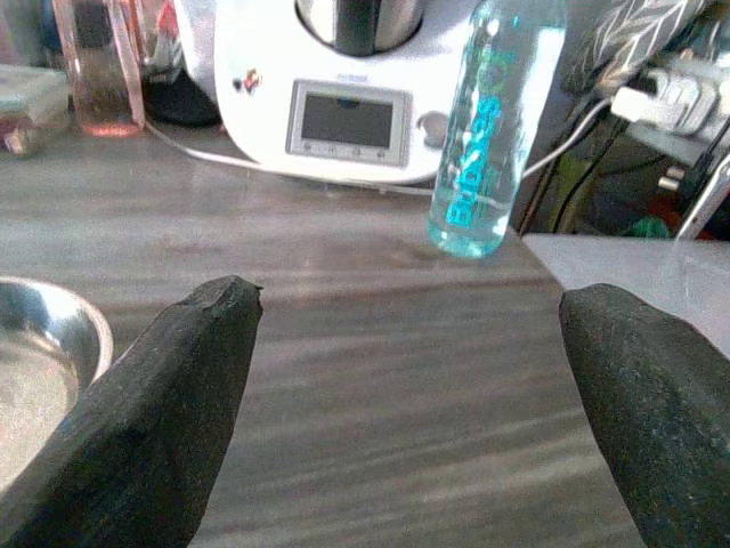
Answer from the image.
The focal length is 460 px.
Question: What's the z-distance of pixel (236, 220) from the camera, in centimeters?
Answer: 38.9 cm

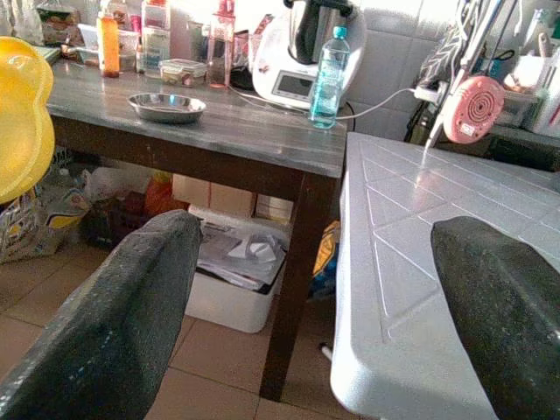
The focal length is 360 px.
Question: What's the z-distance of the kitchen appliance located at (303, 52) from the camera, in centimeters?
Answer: 93.9 cm

